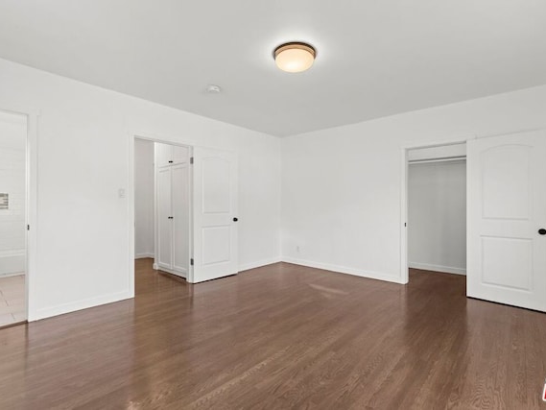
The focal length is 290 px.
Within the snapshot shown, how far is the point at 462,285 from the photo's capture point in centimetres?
431

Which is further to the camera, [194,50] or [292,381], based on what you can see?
[194,50]

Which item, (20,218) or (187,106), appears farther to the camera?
(20,218)

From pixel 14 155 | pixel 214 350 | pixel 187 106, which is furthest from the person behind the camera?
pixel 14 155

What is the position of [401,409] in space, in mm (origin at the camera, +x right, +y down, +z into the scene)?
(776, 1230, 1728)

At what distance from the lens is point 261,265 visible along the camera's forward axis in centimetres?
575

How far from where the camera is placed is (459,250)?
16.7 ft

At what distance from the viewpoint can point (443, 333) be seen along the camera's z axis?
273 centimetres

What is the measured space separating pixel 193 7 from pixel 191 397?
2.67 metres

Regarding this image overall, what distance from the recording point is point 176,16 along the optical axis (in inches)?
88.1

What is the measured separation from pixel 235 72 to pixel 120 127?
5.68ft

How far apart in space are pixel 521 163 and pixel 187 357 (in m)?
4.17

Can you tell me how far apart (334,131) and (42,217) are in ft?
14.6

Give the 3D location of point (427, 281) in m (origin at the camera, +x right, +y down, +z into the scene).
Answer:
(2.47, 1.22, 4.57)

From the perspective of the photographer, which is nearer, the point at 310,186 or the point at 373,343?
the point at 373,343

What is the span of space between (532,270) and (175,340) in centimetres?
401

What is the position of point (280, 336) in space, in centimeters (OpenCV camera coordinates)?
(8, 123, 272)

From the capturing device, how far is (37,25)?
2386mm

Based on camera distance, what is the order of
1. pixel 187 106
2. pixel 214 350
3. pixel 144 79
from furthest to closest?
pixel 187 106 > pixel 144 79 > pixel 214 350

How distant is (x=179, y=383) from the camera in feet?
6.65

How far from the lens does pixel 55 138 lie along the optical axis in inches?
129

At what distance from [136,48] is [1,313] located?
10.6 feet

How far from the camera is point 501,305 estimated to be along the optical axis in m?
3.45
